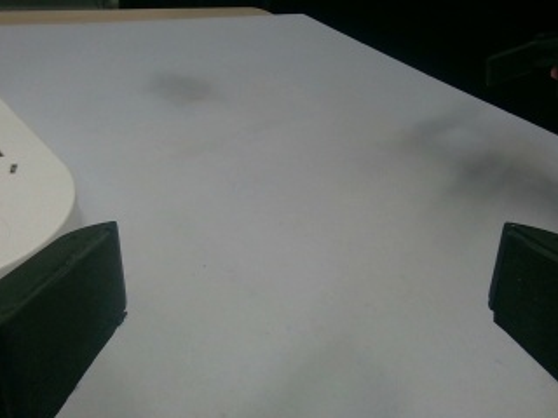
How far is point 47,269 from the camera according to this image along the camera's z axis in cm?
6.6

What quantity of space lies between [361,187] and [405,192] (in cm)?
3.9

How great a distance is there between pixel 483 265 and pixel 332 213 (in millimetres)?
111

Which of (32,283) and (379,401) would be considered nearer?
(32,283)

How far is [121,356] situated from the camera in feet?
0.509

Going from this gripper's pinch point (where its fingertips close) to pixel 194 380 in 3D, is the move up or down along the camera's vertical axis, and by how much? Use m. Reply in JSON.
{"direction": "down", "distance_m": 0.064}

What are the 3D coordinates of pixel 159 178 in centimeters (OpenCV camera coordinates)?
(-7.8, -2.0, 24.5)

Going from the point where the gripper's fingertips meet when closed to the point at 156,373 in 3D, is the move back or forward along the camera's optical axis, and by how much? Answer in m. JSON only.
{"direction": "forward", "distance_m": 0.040}

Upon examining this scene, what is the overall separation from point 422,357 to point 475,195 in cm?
19.3

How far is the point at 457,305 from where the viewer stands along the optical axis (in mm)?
226

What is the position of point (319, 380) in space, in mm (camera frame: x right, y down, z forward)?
(18, 77, 170)

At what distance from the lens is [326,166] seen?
30.8 centimetres

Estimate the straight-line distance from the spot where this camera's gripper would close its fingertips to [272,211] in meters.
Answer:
0.136

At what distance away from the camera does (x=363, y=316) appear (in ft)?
0.667

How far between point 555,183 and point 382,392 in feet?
1.129

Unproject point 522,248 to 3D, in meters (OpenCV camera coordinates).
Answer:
(0.044, 0.007, 0.069)

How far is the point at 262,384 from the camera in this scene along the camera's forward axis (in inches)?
6.37

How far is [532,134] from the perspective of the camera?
1.609 feet

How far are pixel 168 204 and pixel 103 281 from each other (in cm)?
15.5

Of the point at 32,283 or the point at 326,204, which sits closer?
the point at 32,283

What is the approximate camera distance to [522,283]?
69 mm

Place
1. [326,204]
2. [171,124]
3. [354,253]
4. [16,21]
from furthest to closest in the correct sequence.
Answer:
[16,21] → [171,124] → [326,204] → [354,253]

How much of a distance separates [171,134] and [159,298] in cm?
14.7

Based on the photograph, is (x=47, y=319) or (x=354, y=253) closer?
(x=47, y=319)

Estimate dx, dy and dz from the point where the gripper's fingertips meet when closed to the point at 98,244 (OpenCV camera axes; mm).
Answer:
(-45, 0, -37)

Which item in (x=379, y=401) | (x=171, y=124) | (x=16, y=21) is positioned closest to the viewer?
(x=379, y=401)

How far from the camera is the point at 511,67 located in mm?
332
